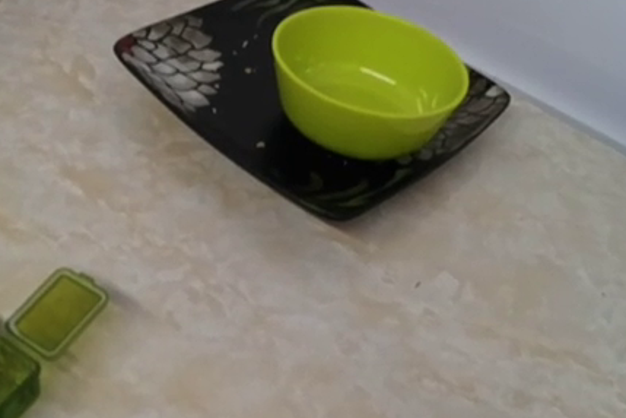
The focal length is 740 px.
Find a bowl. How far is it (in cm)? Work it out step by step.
Location: (371, 84)
Endpoints: (275, 54), (449, 113)
Apparent span = sqrt((449 - 275)^2 + (113 - 54)^2) = 184 px
True span ≈ 10.3 cm
Distance from the camera = focal length * true span / apparent span = 740 * 10.3 / 184 = 41.4 cm
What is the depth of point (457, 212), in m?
0.42
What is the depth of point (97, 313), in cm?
31.1
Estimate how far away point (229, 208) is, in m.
0.40
